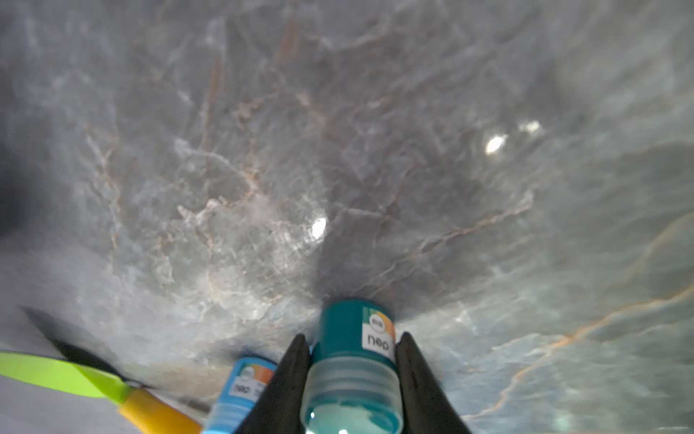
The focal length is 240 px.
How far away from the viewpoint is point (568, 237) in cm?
7.1

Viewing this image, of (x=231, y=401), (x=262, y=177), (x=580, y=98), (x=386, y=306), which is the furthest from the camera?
(x=231, y=401)

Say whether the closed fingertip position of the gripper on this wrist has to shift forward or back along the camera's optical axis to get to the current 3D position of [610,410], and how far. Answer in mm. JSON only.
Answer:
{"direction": "forward", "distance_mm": 20}

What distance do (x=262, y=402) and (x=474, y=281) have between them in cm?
7.3

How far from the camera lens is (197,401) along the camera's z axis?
0.200m

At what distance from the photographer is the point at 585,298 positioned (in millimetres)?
82

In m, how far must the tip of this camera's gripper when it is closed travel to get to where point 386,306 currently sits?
0.022

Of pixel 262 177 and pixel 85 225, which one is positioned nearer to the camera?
pixel 262 177

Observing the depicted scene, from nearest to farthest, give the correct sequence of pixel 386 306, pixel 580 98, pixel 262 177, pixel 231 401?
pixel 580 98 → pixel 262 177 → pixel 386 306 → pixel 231 401

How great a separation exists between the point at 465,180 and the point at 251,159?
2.43 inches

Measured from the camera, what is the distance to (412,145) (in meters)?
0.063

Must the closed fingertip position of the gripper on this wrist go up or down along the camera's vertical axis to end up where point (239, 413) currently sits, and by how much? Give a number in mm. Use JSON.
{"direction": "down", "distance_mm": 42}

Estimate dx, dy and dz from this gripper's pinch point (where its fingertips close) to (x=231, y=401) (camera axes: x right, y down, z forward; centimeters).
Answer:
(-5.9, 3.9, 2.8)

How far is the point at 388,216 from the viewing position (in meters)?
0.076

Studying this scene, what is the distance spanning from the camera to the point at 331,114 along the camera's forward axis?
0.062 meters

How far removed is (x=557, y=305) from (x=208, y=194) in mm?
126

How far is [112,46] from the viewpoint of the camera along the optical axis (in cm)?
6.1

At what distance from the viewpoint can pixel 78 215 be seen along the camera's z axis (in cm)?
9.8

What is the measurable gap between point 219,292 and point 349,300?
0.205ft

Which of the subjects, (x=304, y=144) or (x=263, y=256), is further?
(x=263, y=256)

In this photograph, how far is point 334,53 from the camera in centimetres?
5.5

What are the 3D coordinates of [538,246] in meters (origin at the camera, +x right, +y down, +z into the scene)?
(0.058, 0.010, 0.074)

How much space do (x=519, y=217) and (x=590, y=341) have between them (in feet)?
0.218

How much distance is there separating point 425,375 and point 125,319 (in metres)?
0.167

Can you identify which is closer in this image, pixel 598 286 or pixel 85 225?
pixel 598 286

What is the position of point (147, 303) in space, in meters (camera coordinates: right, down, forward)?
(-0.104, 0.045, 0.127)

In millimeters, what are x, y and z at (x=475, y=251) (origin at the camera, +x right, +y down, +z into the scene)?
(41, 12, 78)
